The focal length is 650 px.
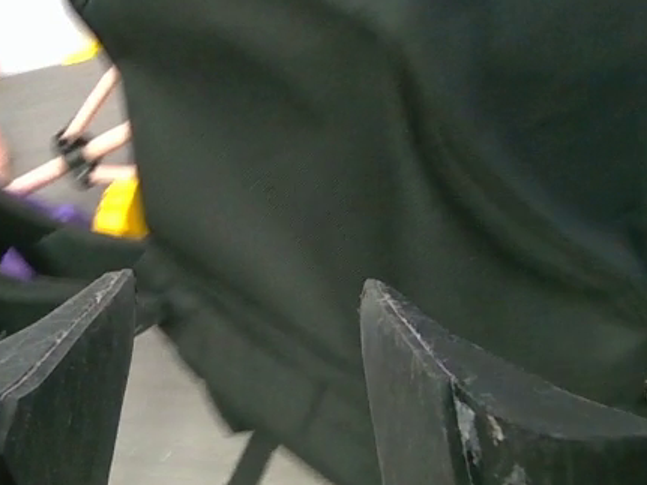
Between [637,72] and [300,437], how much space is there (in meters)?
0.21

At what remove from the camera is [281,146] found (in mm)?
255

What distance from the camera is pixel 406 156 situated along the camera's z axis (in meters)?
0.20

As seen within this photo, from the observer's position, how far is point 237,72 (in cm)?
24.6

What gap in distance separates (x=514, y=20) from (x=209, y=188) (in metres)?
0.16

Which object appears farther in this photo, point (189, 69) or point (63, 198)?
point (63, 198)

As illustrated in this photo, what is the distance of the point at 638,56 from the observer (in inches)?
8.19

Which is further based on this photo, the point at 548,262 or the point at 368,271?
the point at 368,271

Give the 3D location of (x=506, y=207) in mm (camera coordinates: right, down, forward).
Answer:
(53, -10, 196)

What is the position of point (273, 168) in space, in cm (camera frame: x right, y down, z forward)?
(-2.1, -3.0, 26.3)

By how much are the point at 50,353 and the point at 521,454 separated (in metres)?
0.07

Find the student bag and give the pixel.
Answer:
[398, 83]

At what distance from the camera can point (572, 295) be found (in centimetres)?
22.6

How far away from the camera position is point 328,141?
0.770ft

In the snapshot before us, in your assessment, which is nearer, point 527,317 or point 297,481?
point 527,317

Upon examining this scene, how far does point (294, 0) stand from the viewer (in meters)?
0.19

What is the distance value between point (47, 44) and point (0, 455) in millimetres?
972

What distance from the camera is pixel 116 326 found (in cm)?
12.8
